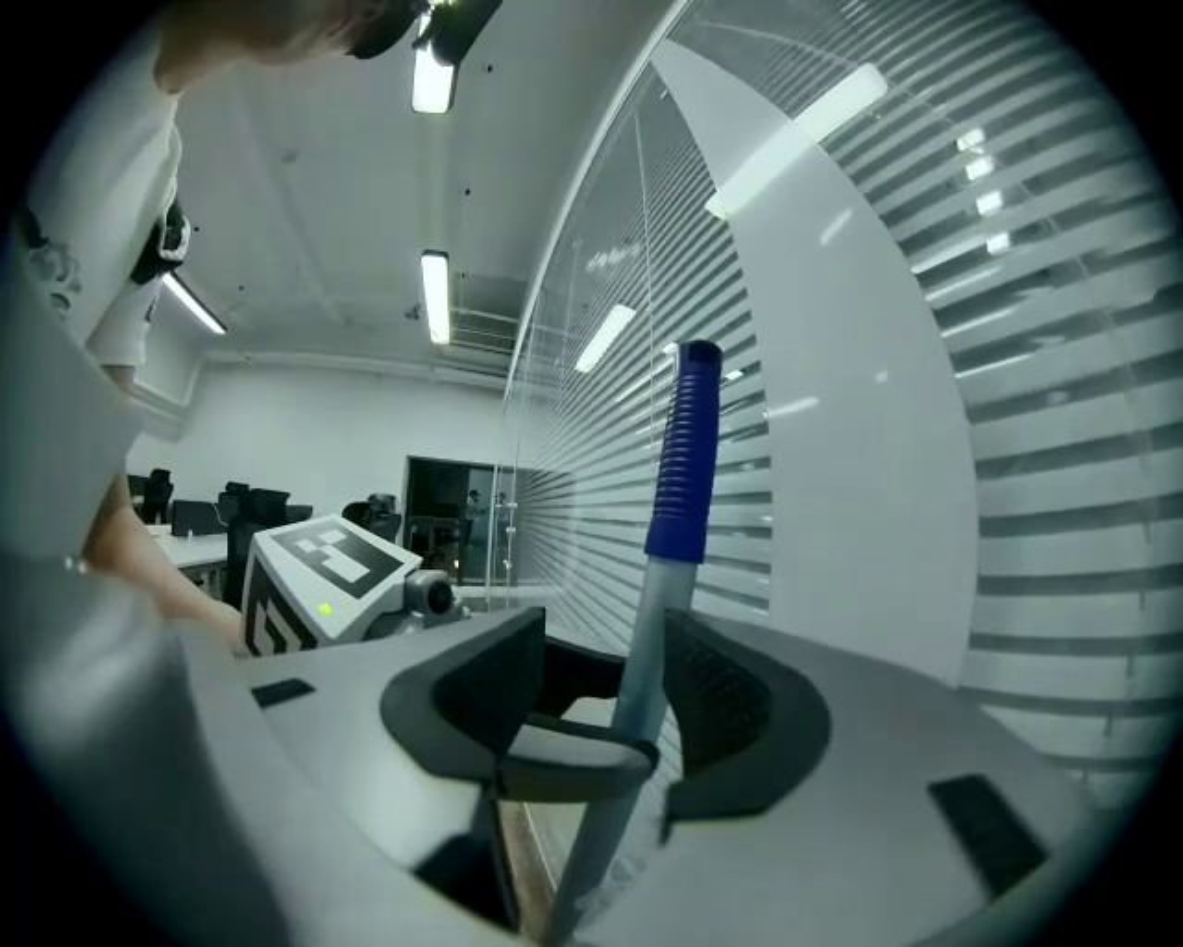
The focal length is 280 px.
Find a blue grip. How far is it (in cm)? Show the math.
Position in the image: (692, 426)
Edge pixels: (664, 446), (717, 455)
Apparent size = √((717 − 664)² + (455 − 446)²) = 54 px
Physical size ≈ 2.8 cm
Depth = focal length × physical size ÷ apparent size = 280 × 2.8 ÷ 54 = 14.5 cm
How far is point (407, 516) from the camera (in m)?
3.55
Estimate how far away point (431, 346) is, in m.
3.44
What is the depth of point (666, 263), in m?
0.30
